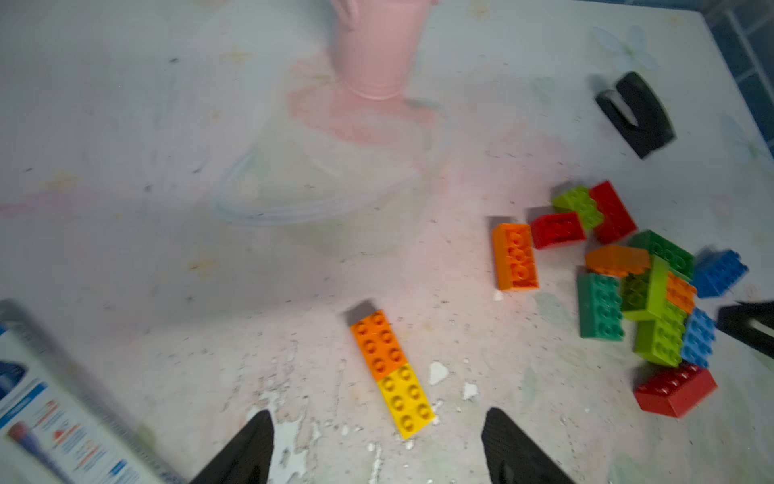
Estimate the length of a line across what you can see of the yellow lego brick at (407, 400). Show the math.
Real size ≈ 3.1 cm
Edges: (389, 409), (423, 393)
Apparent size = √((423 - 389)² + (409 - 393)²) = 38 px
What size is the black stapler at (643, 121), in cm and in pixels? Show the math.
Real size ≈ 9.7 cm
Edges: (615, 84), (662, 147)
Apparent size = √((662 - 615)² + (147 - 84)²) = 79 px
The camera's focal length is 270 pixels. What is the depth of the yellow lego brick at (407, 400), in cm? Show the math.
Distance from the camera = focal length · real size / apparent size = 270 · 3.1 / 38 = 22.0 cm
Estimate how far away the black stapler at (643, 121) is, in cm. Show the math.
Distance from the camera = focal length · real size / apparent size = 270 · 9.7 / 79 = 33.2 cm
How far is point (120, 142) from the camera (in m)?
0.25
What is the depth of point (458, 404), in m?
0.25
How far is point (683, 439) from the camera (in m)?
0.29
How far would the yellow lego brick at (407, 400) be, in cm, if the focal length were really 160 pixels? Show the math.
Distance from the camera = focal length · real size / apparent size = 160 · 3.1 / 38 = 13.1 cm
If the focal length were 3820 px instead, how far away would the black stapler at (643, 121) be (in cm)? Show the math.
Distance from the camera = focal length · real size / apparent size = 3820 · 9.7 / 79 = 469.0 cm
